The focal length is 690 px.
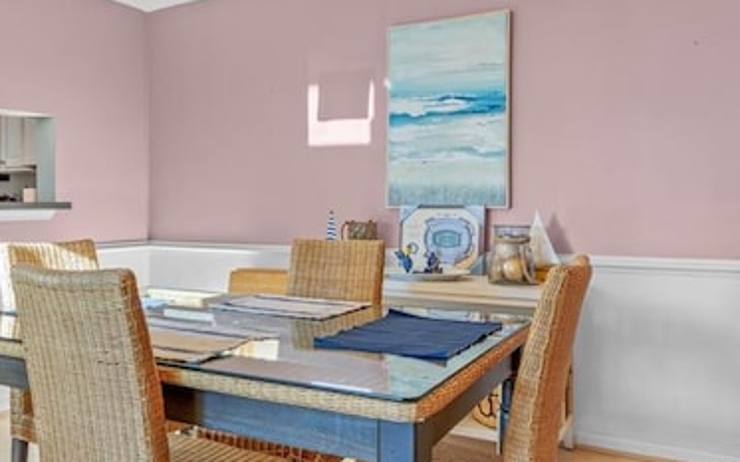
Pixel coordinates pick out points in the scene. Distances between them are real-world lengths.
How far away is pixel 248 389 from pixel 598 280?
2175 millimetres

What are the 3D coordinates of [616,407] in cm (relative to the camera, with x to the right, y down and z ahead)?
(108, 77, 313)

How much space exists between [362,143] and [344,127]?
15 cm

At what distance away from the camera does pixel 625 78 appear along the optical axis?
308cm

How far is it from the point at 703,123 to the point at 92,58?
10.9 feet

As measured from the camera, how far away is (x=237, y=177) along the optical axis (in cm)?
413

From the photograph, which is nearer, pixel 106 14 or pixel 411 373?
pixel 411 373

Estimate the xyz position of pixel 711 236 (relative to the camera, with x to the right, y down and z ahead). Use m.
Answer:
(1.41, 0.02, 2.96)

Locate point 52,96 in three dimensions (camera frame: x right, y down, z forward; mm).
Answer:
(-1833, -778, 3824)

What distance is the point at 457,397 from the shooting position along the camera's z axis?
4.74 ft

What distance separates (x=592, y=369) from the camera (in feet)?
10.4

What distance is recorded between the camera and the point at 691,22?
2.95 m

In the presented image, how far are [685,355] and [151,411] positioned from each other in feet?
7.94

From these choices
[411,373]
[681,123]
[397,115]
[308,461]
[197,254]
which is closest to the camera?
[411,373]

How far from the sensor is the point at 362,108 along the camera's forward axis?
3.68 metres

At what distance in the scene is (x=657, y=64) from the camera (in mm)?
3018

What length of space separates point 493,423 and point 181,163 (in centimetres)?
253

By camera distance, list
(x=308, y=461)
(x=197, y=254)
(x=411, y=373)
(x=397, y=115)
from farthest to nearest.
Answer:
1. (x=197, y=254)
2. (x=397, y=115)
3. (x=308, y=461)
4. (x=411, y=373)

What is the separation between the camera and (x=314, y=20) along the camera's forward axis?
12.4ft

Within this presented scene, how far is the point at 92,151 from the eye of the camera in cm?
410

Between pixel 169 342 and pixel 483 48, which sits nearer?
pixel 169 342

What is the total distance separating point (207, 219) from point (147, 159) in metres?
0.64

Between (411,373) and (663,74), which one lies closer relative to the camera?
(411,373)
